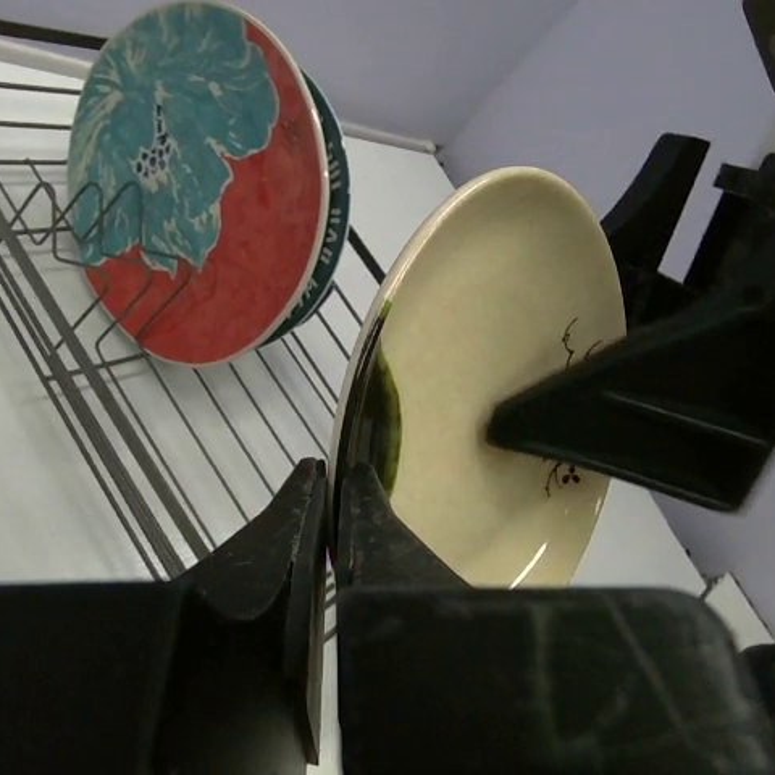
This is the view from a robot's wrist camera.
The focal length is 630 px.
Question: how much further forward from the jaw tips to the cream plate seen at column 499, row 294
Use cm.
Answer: It's 6.1 cm.

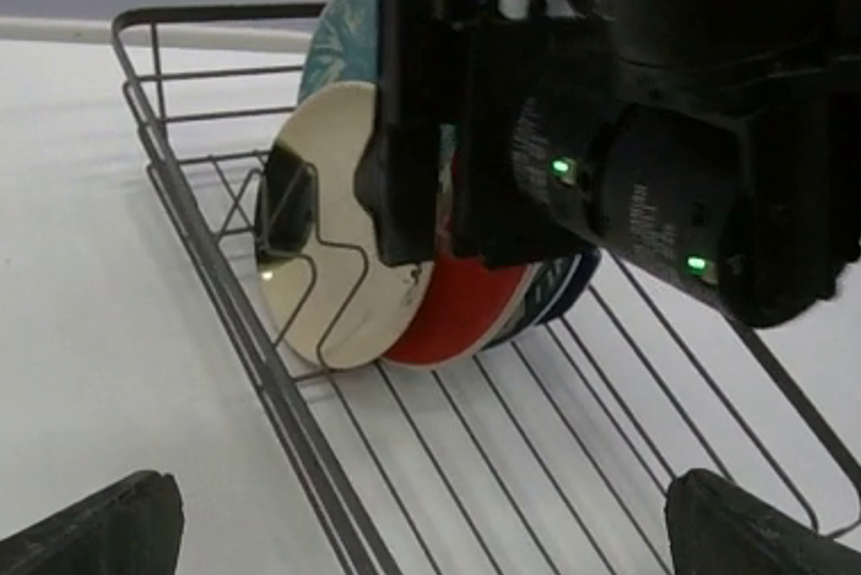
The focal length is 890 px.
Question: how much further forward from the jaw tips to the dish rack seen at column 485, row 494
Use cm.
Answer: It's 18.3 cm.

